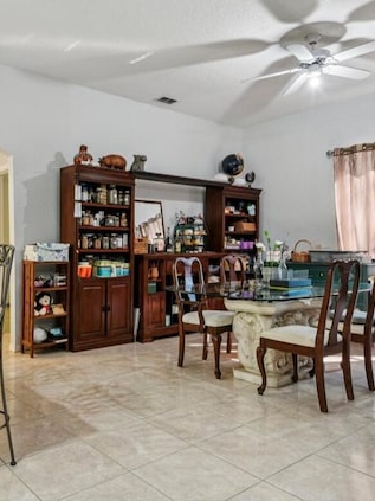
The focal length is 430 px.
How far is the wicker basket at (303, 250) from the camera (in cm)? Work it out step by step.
Edge pixels: (302, 238), (302, 262)
True size ≈ 31.6 cm
Apparent size = 262 − 238 = 24 px
Depth = focal length × true size ÷ apparent size = 430 × 31.6 ÷ 24 = 566.2 cm
